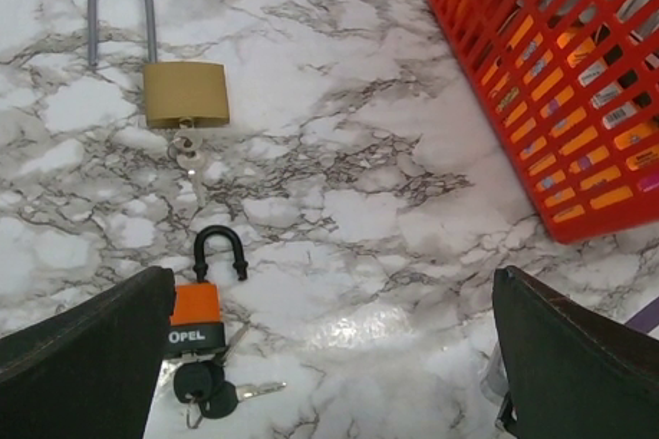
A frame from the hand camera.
| required lateral move for the small key at (228, 396) | left |
| the small key at (228, 396) distance along gripper axis (metres) | 0.05 |
